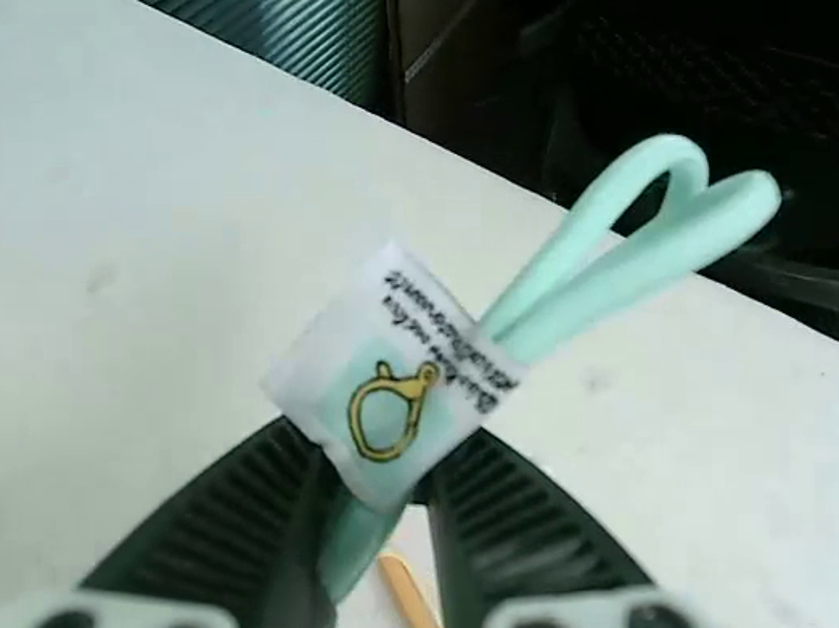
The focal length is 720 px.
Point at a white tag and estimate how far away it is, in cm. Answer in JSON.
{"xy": [391, 378], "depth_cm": 11.4}
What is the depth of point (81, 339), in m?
0.393
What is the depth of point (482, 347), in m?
0.114
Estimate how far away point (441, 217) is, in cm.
45.9
